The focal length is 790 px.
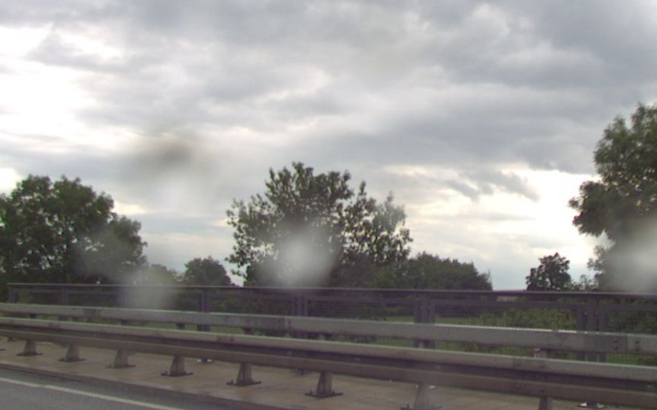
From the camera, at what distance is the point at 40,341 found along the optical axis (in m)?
12.1

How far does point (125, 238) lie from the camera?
5243 cm

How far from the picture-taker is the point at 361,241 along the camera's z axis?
39.8 metres

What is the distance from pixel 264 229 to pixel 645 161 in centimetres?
1706

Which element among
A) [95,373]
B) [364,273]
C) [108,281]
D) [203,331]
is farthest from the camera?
[108,281]

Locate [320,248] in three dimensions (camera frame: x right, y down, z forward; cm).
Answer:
(-32, 198, 3584)

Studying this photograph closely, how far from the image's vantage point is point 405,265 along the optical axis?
38343 millimetres

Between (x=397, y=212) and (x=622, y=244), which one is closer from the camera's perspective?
(x=622, y=244)

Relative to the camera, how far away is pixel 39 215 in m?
51.0

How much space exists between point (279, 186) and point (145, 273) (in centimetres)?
2170

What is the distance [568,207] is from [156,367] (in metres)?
20.7

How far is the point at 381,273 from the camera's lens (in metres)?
40.3

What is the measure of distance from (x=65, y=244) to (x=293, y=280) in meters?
20.7

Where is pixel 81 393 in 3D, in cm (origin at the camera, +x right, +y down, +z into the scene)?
(-312, 233, 996)

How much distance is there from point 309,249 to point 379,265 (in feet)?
14.1

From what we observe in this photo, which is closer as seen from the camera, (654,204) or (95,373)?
(95,373)

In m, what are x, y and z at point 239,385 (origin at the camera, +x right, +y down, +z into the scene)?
(-1.05, 2.08, 9.23)

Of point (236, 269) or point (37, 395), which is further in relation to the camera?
point (236, 269)

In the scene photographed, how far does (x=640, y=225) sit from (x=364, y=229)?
15.6m

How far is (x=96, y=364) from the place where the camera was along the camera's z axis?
12.6 meters

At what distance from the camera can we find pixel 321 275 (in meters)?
35.4

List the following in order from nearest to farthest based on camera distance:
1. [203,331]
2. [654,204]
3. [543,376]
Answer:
[543,376]
[203,331]
[654,204]

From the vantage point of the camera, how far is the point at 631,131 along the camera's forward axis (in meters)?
29.8
